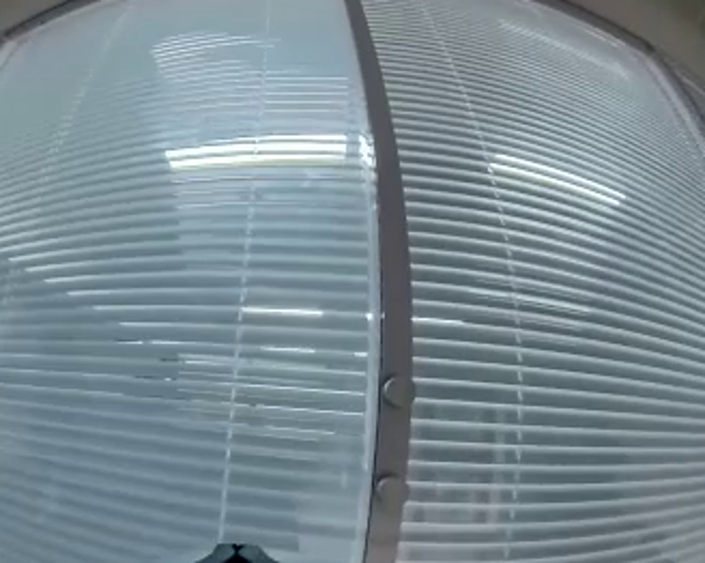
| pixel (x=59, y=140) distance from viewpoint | 0.426 m. |
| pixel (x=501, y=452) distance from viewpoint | 0.331 m. |
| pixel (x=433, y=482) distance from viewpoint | 0.304 m. |
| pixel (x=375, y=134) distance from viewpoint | 0.463 m. |
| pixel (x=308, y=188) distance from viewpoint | 0.428 m. |
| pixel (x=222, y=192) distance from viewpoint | 0.411 m. |
